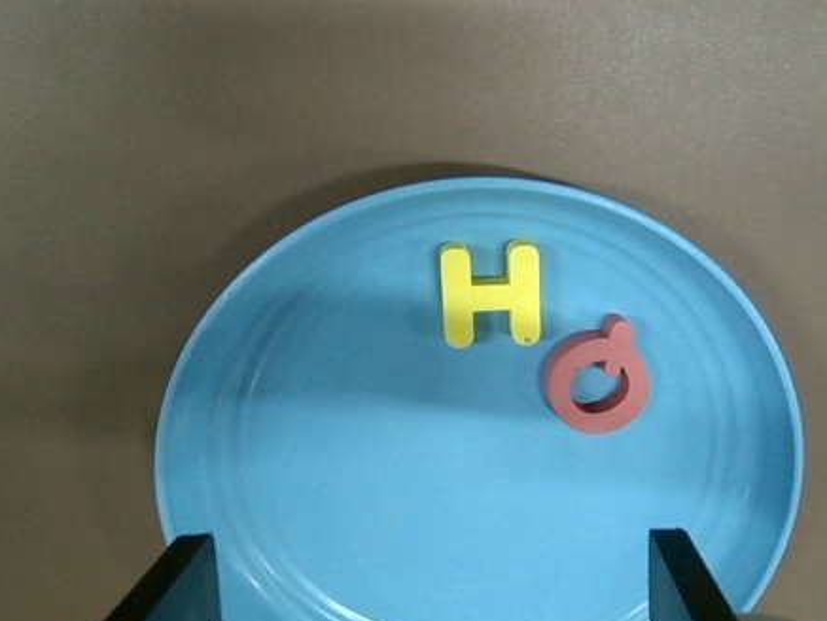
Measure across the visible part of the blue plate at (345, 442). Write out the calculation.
Real size ~ 19.4 cm
Opposite edges: (156, 451), (803, 451)
Apparent size = 803 - 156 = 647 px
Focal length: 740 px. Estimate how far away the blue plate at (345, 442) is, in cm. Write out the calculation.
Depth = focal length * real size / apparent size = 740 * 19.4 / 647 = 22.2 cm
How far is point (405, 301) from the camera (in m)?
0.225
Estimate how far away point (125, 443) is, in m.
0.240
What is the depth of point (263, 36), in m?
0.206
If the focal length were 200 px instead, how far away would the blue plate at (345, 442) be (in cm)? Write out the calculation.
Depth = focal length * real size / apparent size = 200 * 19.4 / 647 = 6.0 cm
